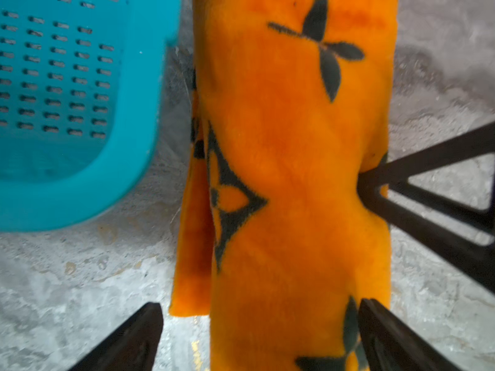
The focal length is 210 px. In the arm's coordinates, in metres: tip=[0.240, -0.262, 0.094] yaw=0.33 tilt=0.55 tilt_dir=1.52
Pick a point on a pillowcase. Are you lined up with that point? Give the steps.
Pillowcase: pixel (290, 179)
Spot straight below the gripper: (262, 302)
Offset right in the picture ~ 0.012 m
Offset up in the picture ~ 0.054 m
Picture right, in the arm's axes = (cos(yaw), sin(yaw)) = (cos(0.33), sin(0.33)) = (0.946, 0.324)
Picture up, in the arm's axes = (-sin(yaw), cos(yaw)) = (-0.324, 0.946)
Move = offset right * picture right + offset up * picture up = 0.012 * (0.946, 0.324) + 0.054 * (-0.324, 0.946) = (-0.006, 0.055) m
Target = tip + move = (0.240, -0.262) + (-0.006, 0.055) = (0.234, -0.207) m
Distance to move = sqrt((-0.006)**2 + 0.055**2) = 0.055 m
Lined up (within 0.02 m)? 0.055 >= 0.02, so no
